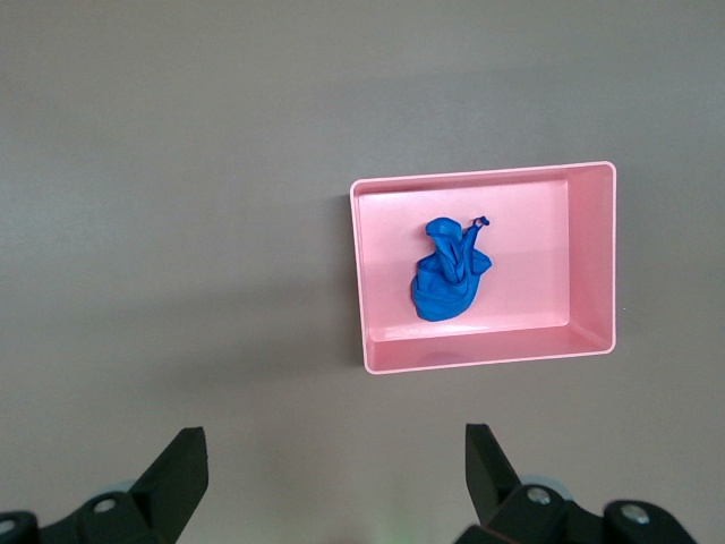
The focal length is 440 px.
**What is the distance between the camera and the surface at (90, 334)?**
633 mm

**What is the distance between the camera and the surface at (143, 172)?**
601 mm

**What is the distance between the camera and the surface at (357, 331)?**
643 mm

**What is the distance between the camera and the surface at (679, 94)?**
602 mm

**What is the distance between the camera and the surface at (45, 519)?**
675 mm

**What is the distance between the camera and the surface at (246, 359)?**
645 mm

